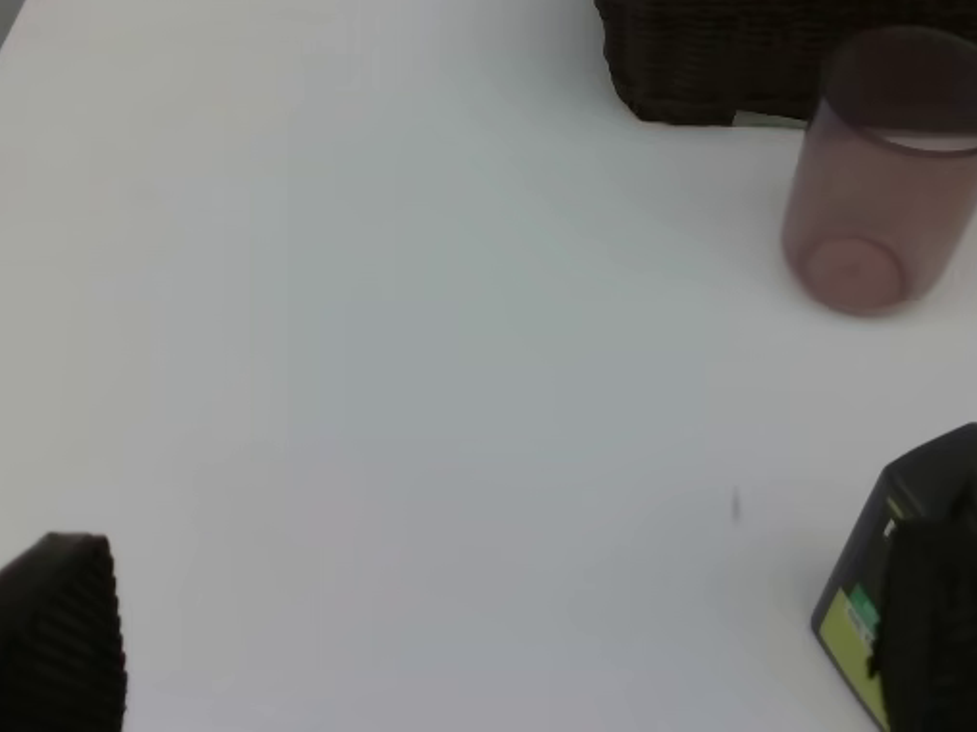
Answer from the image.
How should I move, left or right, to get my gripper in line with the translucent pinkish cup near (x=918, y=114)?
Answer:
right
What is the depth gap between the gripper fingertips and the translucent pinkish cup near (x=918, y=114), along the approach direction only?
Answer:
0.296 m
